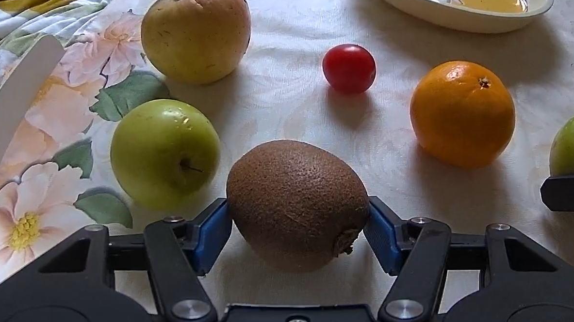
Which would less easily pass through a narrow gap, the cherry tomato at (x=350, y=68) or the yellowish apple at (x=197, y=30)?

the yellowish apple

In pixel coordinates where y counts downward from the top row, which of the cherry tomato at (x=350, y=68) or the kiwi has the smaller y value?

the cherry tomato

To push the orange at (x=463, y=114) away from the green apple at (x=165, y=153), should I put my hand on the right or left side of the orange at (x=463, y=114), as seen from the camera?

left

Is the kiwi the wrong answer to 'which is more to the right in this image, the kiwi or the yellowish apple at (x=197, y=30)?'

no

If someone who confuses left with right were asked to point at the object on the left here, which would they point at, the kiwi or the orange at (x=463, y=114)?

the orange

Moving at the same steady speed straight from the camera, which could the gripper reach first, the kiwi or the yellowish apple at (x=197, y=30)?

the kiwi

